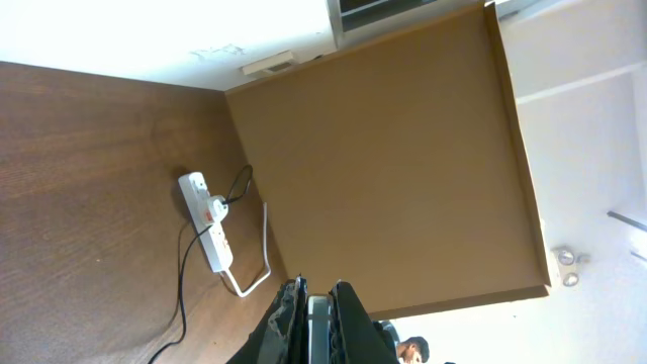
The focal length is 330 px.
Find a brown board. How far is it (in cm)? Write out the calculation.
Pixel: (380, 135)
Opposite edges: (359, 48), (418, 312)
Apparent size = √((418 − 359)² + (312 − 48)²) = 271 px
Actual size ≈ 83.3 cm
Distance from the camera = focal length × actual size ÷ apparent size = 330 × 83.3 ÷ 271 = 101.4 cm
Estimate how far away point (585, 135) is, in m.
2.376
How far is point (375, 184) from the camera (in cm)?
99.5
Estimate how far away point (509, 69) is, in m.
0.860
